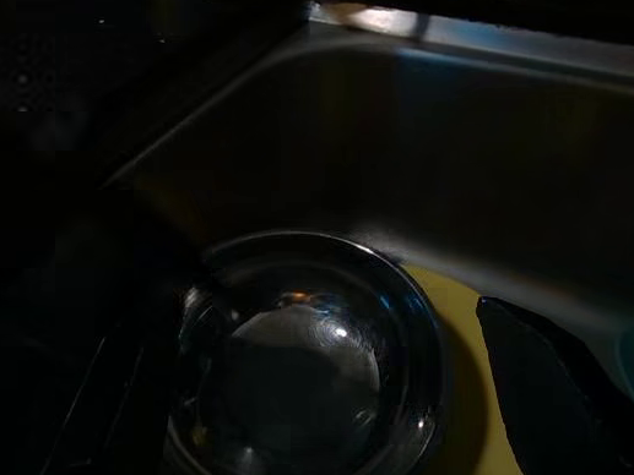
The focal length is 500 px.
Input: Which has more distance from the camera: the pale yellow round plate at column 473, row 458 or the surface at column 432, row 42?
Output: The surface at column 432, row 42.
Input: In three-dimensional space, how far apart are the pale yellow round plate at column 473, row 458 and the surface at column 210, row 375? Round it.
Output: ~6 inches.
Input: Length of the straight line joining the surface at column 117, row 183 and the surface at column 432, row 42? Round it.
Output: ~10 inches.
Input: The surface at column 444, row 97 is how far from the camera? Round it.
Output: ~14 inches.
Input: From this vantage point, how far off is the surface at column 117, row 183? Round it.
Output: ~10 inches.
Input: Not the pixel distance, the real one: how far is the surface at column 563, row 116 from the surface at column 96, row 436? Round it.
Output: ~14 inches.
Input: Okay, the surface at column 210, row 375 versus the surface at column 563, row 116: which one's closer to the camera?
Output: The surface at column 210, row 375.
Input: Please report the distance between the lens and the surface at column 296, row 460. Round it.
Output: ~9 inches.
